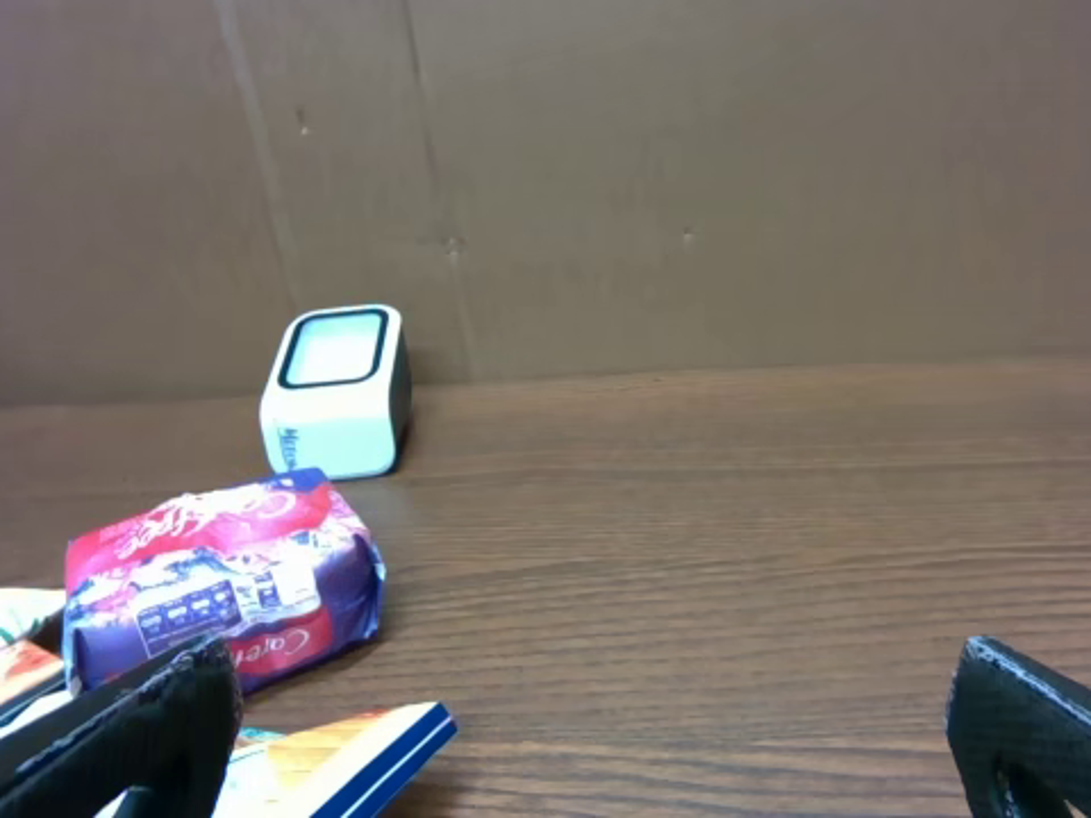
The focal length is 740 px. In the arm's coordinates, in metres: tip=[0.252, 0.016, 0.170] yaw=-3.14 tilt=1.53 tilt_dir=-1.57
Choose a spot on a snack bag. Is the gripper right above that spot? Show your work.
Snack bag: at (244, 564)
Where the gripper would land: below the picture
Offset right in the picture: about -0.165 m
Offset up in the picture: about 0.187 m
Picture right, in the arm's axes = (cos(yaw), sin(yaw)) = (cos(-3.14), sin(-3.14)) = (-1.000, -0.002)
Picture up, in the arm's axes = (-sin(yaw), cos(yaw)) = (0.002, -1.000)
Move = offset right * picture right + offset up * picture up = -0.165 * (-1.000, -0.002) + 0.187 * (0.002, -1.000) = (0.165, -0.187) m
Goal = tip + move = (0.252, 0.016) + (0.165, -0.187) = (0.417, -0.171) m
Distance to move = sqrt(0.165^2 + (-0.187)^2) = 0.249 m
Lined up (within 0.02 m)? 0.249 >= 0.02, so no
